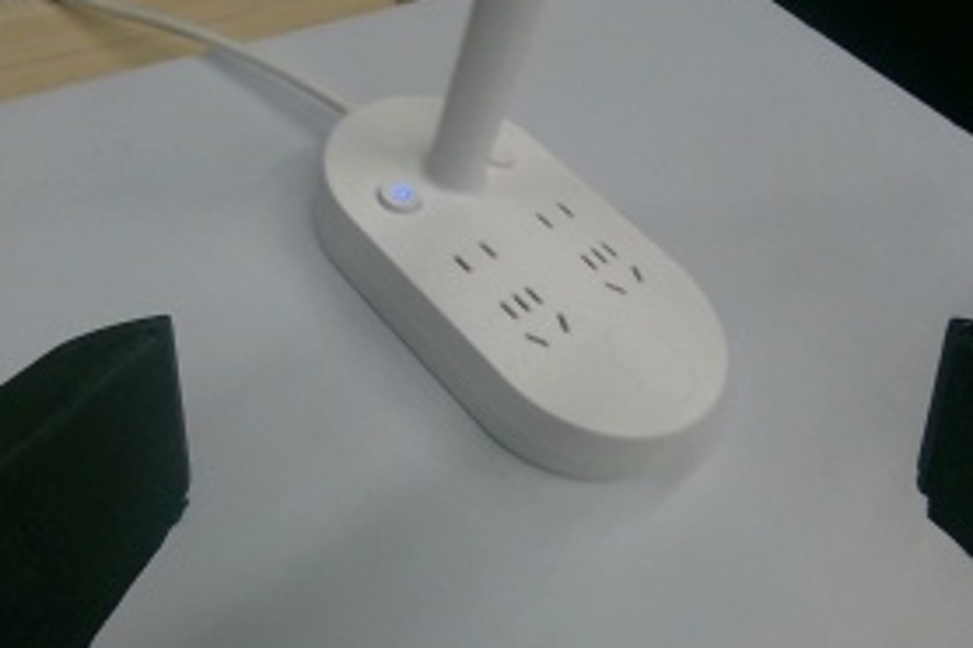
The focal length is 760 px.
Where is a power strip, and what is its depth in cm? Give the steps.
Pixel: (551, 316)
Edges: (350, 114), (680, 444)
Size in the image = √((680 − 350)² + (444 − 114)²) = 467 px
Physical size ≈ 17.6 cm
Distance = focal length × physical size / size in the image = 760 × 17.6 / 467 = 28.6 cm
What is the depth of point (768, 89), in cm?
47.9
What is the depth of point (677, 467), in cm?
27.5
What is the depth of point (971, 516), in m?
0.082
